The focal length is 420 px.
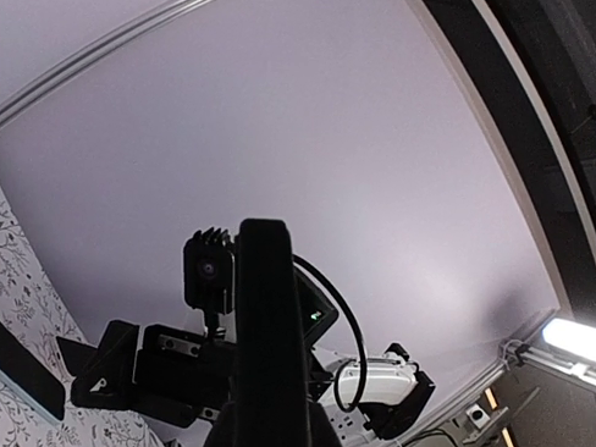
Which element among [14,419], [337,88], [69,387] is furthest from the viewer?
[337,88]

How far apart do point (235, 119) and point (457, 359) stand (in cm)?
70.5

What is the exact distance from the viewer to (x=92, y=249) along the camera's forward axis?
70.3 cm

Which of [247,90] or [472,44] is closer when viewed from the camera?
[247,90]

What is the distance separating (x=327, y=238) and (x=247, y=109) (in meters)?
0.29

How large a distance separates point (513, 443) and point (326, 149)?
4837 millimetres

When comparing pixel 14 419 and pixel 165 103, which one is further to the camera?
pixel 165 103

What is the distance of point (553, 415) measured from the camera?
10.396ft

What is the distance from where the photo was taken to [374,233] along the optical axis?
32.28 inches

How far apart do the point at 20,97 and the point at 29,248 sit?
29.4 centimetres

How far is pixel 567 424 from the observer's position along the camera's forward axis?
9.790ft

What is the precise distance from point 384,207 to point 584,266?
2.32 metres

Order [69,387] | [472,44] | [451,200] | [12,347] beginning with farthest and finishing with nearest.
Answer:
[472,44] → [451,200] → [69,387] → [12,347]

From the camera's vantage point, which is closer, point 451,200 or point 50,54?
point 50,54

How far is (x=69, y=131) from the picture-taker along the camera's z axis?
0.69 meters

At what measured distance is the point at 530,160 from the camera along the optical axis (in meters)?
2.38

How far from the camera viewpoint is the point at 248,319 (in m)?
0.08

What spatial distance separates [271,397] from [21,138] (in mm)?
825

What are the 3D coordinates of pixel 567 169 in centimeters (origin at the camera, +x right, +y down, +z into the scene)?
(143.7, -27.3, 189.3)

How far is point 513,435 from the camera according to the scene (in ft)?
12.93

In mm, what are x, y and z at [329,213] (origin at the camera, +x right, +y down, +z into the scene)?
(60, -20, 799)

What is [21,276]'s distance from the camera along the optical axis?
54.3cm

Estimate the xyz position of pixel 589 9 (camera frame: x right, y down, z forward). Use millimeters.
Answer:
(1539, -1084, 1606)
